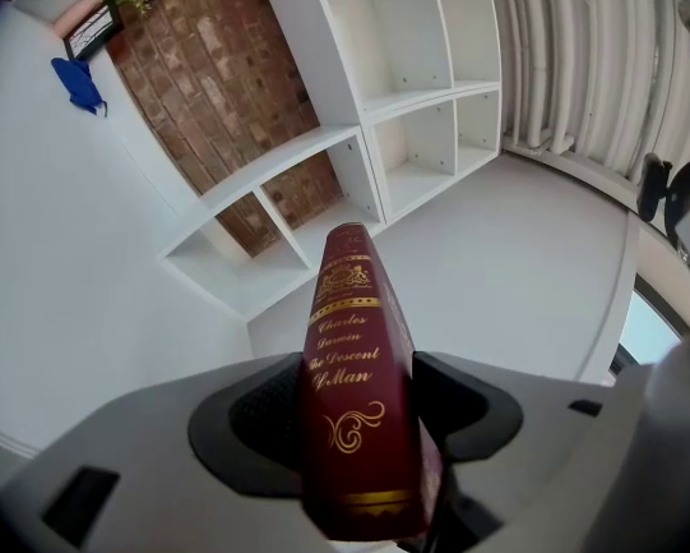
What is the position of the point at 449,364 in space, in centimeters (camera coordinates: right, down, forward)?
(4.1, 3.6, 6.7)

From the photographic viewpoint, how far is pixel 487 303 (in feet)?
2.064

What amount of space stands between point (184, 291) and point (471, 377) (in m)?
0.570

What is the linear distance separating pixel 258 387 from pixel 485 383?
0.245 feet

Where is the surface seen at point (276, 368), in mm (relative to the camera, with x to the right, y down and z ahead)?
(-28, 37, 73)

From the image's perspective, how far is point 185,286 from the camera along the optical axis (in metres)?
0.428

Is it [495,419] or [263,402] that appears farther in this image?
[263,402]

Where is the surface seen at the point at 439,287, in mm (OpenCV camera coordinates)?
(374, 50, 713)

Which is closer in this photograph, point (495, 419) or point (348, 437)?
point (495, 419)

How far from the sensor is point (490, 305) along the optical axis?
2.041 ft

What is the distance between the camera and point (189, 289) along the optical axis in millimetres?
442

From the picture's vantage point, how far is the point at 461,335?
0.620 meters

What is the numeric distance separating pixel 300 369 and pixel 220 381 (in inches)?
1.46

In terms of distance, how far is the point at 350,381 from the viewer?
7.0cm

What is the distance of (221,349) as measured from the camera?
1.405ft

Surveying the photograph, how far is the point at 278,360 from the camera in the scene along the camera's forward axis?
0.081 metres

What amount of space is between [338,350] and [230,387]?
0.143 ft

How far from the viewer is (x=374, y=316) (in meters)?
0.091

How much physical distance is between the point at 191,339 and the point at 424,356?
452mm

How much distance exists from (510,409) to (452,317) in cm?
72.3
